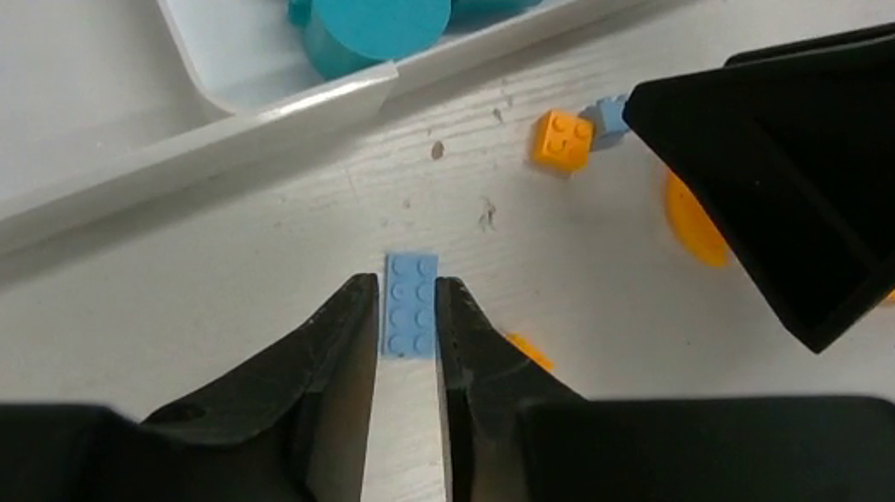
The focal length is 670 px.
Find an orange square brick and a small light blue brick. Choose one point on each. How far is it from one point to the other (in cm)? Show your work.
Orange square brick: pixel (564, 135), depth ≈ 21.6 cm
Small light blue brick: pixel (412, 272), depth ≈ 20.8 cm
Gap across the image ≈ 6.5 cm
Depth gap = 21.6 - 20.8 = 0.8 cm
Total distance = sqrt(gap across the image^2 + depth gap^2) = sqrt(6.5^2 + 0.8^2) = 6.5 cm
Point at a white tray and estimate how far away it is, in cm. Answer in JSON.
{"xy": [98, 55], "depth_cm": 19.0}
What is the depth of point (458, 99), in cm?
21.8
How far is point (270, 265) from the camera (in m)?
0.198
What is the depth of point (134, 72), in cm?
19.2
